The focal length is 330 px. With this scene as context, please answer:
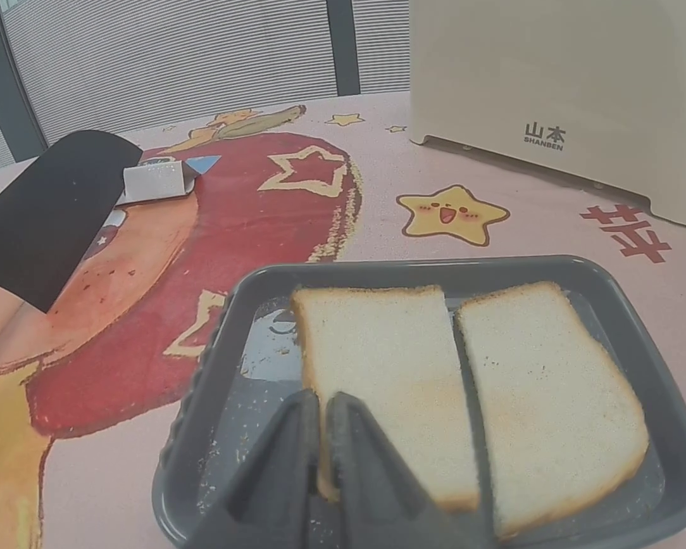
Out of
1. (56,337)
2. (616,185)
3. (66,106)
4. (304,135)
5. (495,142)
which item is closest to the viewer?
(56,337)

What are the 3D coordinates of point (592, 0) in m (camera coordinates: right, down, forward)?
(0.140, -0.142, 0.115)

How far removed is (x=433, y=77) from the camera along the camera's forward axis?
0.214 m

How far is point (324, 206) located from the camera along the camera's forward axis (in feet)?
0.663

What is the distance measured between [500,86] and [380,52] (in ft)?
2.984

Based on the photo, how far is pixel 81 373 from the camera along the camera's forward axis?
122 millimetres

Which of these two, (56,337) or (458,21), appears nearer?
(56,337)

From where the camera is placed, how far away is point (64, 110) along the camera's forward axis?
3.306 ft

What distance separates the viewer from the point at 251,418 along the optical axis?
102mm

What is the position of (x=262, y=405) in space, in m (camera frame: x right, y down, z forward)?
(-0.026, 0.044, 0.106)

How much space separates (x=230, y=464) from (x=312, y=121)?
333 millimetres

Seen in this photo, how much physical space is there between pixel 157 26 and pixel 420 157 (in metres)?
1.199

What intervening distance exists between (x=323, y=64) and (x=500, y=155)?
3.193 ft

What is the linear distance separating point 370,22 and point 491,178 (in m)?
0.933

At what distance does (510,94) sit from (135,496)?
10.92 inches

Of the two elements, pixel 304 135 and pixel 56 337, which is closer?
pixel 56 337

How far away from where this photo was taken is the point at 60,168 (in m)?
0.168

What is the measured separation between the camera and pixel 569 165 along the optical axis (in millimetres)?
181

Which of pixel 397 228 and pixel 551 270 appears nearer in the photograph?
pixel 551 270

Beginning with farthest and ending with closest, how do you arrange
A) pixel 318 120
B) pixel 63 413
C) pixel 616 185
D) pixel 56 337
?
1. pixel 318 120
2. pixel 616 185
3. pixel 56 337
4. pixel 63 413

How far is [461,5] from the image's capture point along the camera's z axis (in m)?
0.166

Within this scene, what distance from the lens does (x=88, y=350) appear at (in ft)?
0.432

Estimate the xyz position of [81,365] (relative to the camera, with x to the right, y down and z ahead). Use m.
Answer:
(-0.119, 0.046, 0.126)
